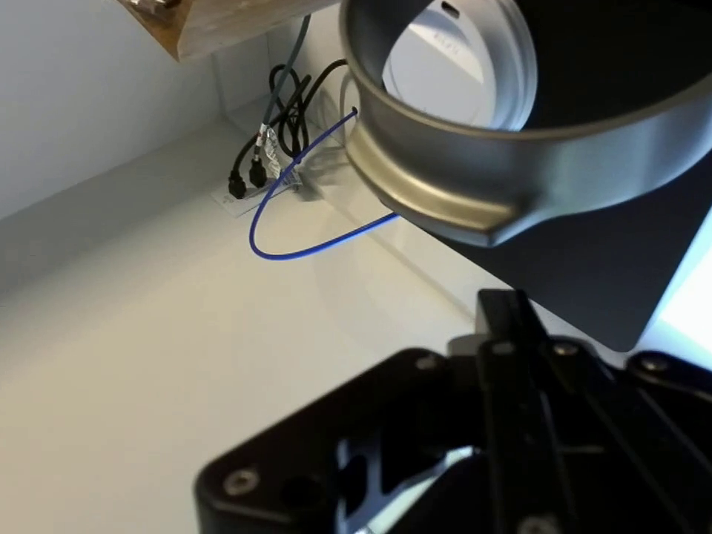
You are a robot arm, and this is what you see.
How far off is the spot at pixel (503,29) from whoever took this picture?
22.9 centimetres.
Could you tell me how far apart the spot at pixel (503,29) and the white disc at (434,81) really are?
4.5 centimetres.
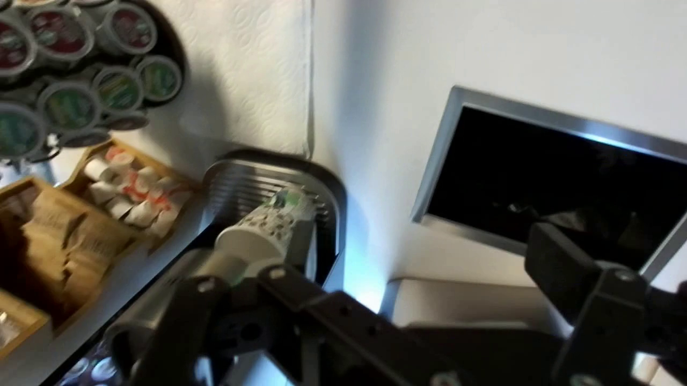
How far off is the drip tray at (241,184) from whoever took this picture?
53.8 centimetres.
Could you tell me how far apart the drip tray at (241,184) and the spot at pixel (345,68) really are?
21.2 centimetres.
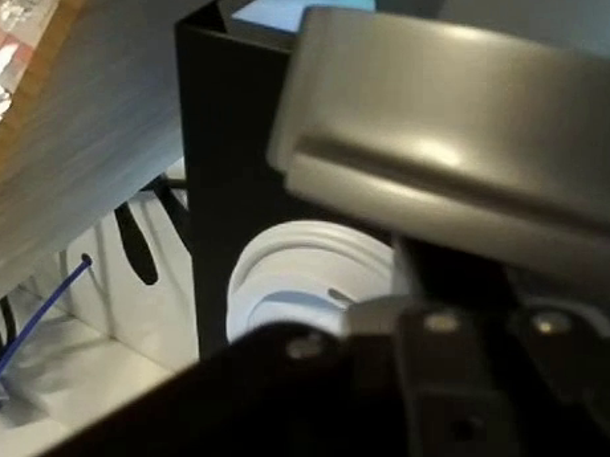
How far off is the lid at (598,156) from whoever took this picture?
13.1 centimetres.
Could you tell me how far apart the spot at pixel (475,187) and the lid at (598,156) really are?
1.7 centimetres.
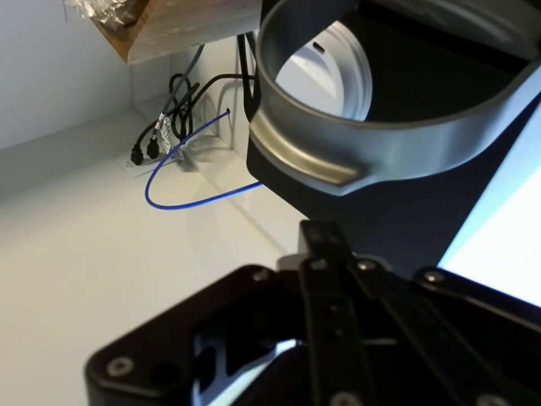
How far off is the wooden shelf at (194,27) from whoever took this picture?
36.8 centimetres.
Could you tell me how far apart the spot at pixel (453,224) and the handle at (385,147) really are?
14.7 centimetres.
